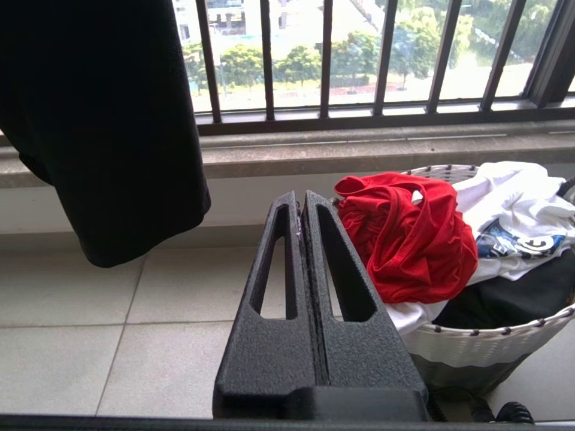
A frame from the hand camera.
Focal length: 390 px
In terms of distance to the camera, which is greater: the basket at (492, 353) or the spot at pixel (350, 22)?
spot at pixel (350, 22)

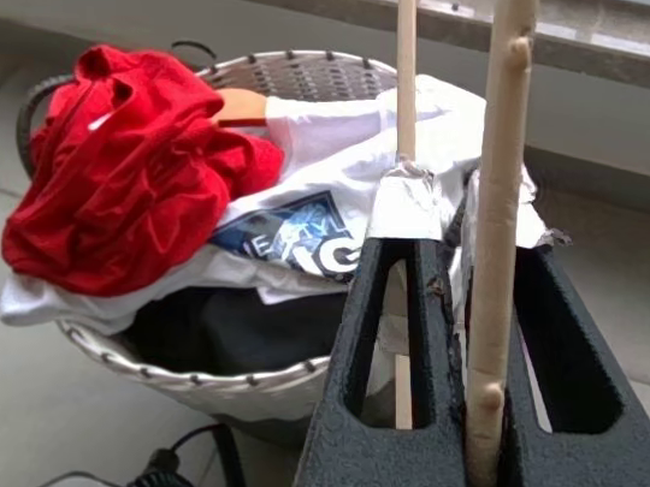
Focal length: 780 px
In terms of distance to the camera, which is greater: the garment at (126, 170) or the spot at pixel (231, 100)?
spot at pixel (231, 100)

